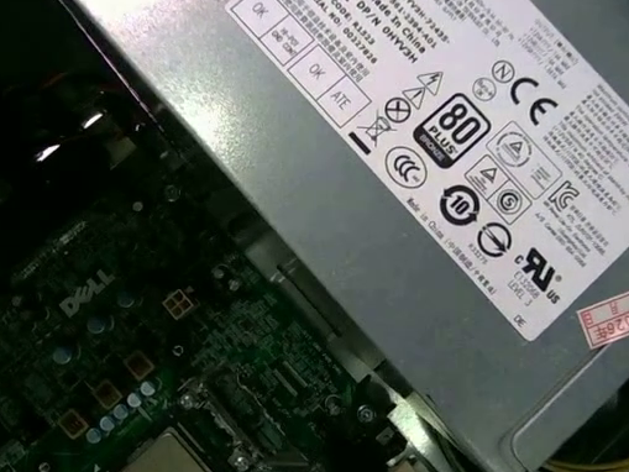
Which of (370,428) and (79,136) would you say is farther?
(370,428)

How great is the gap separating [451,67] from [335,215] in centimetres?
3.3

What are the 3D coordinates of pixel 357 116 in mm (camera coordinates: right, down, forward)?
(7, -20, 85)

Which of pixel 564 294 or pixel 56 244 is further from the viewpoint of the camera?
pixel 56 244

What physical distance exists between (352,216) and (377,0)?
1.53 inches

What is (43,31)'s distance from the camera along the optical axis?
14.3 centimetres

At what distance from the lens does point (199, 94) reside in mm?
84

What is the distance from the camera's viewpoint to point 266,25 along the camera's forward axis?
0.281 ft

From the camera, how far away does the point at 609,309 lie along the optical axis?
8.3cm

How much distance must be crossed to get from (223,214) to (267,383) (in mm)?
80

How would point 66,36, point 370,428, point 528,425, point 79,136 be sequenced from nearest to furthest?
point 528,425, point 66,36, point 79,136, point 370,428

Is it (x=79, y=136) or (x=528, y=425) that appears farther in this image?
(x=79, y=136)

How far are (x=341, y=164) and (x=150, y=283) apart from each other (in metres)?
0.160

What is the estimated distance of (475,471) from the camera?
0.699ft

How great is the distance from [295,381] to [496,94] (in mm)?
164

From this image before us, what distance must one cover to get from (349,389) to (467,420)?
14.5 centimetres

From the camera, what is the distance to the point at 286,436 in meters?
0.214

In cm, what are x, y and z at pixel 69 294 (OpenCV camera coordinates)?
(-10.9, 2.6, 21.7)

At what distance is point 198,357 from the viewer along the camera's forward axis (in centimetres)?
21.6

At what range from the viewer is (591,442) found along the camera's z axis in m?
0.229

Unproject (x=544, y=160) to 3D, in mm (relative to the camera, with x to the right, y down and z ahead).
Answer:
(40, -13, 85)

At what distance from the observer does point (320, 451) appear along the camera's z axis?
0.697ft

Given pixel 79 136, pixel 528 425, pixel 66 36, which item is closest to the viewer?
pixel 528 425
